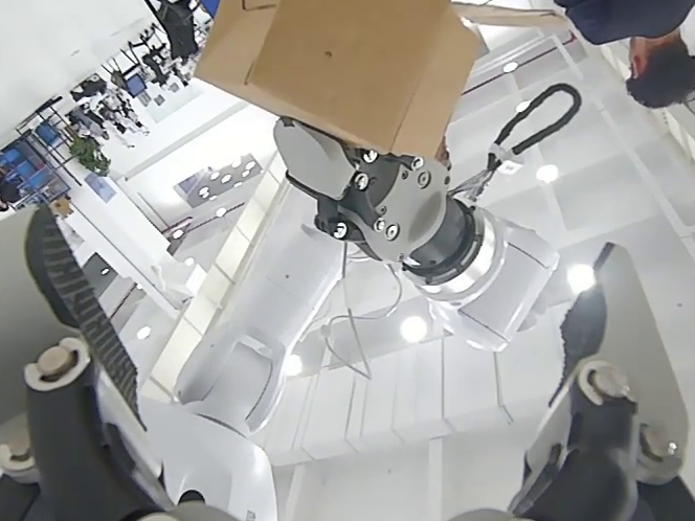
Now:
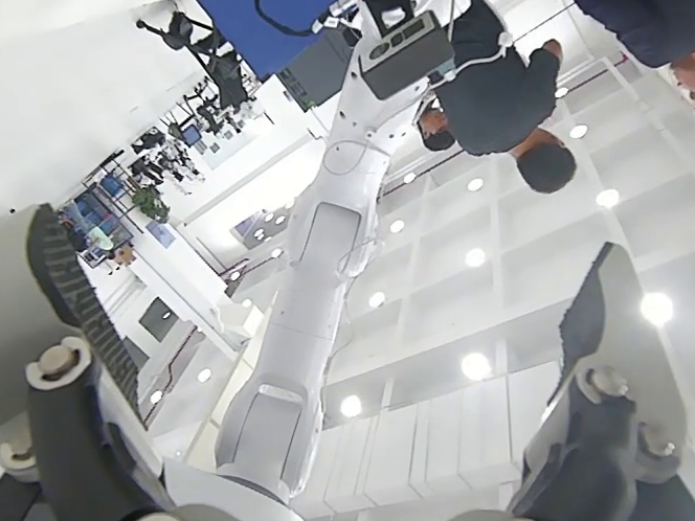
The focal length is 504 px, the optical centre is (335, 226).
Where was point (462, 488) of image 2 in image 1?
[395, 442]
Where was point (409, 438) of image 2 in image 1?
[348, 396]
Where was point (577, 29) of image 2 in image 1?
[530, 4]
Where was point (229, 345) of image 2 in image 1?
[171, 304]
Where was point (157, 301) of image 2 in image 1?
[95, 257]
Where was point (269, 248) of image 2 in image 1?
[214, 207]
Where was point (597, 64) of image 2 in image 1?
[546, 41]
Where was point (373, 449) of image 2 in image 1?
[312, 405]
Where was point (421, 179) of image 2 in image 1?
hidden
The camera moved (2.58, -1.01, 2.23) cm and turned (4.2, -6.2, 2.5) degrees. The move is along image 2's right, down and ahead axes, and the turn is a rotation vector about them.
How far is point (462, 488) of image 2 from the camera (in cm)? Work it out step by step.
Match in image 1: (395, 442)
Lens distortion: small
Corrected for the turn = (395, 442) rotated by (-4.2, 6.2, -2.5) degrees = (465, 488)
Shift in x = 465 - 462 = 3 px, too small to triangulate
Depth by eye ≈ 545.3 cm
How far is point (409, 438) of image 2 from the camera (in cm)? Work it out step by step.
Match in image 1: (348, 396)
Lens distortion: small
Corrected for the turn = (348, 396) rotated by (-4.2, 6.2, -2.5) degrees = (413, 438)
Shift in x = 413 - 409 = 4 px, too small to triangulate
Depth by eye ≈ 598.6 cm
